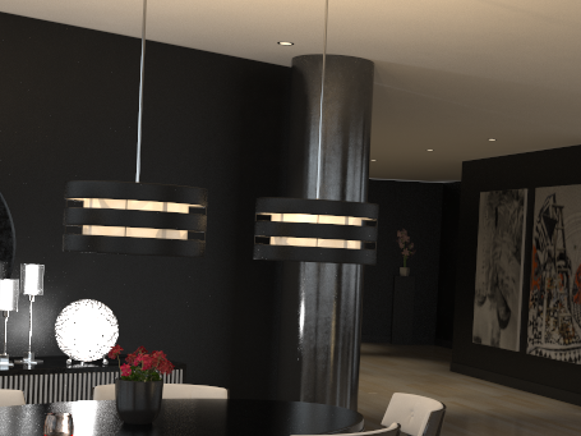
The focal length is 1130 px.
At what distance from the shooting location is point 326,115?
734cm

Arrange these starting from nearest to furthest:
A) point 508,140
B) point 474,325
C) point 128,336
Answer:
point 128,336 → point 508,140 → point 474,325

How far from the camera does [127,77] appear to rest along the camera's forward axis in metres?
7.12

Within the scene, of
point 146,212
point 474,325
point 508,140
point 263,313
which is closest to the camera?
point 146,212

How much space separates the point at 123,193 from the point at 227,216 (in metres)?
3.50

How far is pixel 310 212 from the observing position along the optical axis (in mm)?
4663

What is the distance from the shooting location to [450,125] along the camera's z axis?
35.6ft

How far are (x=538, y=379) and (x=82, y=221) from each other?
9072 millimetres

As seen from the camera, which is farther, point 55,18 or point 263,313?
point 263,313

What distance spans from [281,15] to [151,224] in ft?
8.09

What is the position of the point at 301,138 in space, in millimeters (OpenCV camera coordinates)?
(78, -512, 7400)

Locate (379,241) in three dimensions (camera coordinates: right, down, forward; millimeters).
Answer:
(1501, 388, 18858)

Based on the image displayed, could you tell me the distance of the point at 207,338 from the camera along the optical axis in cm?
750

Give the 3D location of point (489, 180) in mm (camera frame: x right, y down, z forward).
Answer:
(2450, -455, 13800)

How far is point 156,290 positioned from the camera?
7247 mm

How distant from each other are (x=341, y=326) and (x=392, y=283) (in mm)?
11607

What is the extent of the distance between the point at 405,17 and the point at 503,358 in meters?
7.80

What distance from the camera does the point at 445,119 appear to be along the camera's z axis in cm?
1038

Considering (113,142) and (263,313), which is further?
(263,313)

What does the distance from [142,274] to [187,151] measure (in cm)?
85

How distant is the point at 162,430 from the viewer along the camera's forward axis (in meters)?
4.19

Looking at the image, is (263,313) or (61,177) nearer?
(61,177)

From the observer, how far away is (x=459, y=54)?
7077 millimetres
